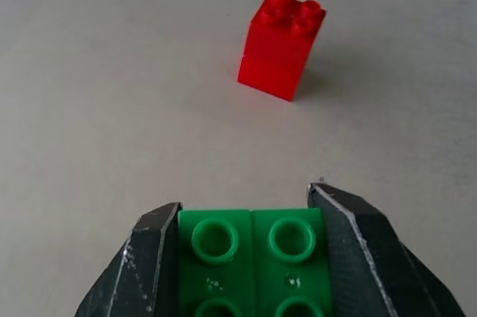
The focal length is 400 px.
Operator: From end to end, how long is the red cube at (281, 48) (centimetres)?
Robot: approx. 4.6cm
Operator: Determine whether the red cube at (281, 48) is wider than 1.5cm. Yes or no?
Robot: yes
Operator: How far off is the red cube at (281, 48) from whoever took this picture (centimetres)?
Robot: approx. 19.0cm
